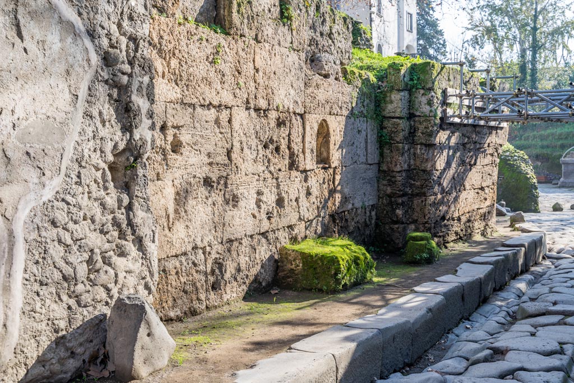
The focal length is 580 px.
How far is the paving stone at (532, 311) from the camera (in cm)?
631.6
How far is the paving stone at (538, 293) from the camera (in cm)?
715.6
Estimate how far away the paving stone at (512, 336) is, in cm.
540.8
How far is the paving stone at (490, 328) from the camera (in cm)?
605.1
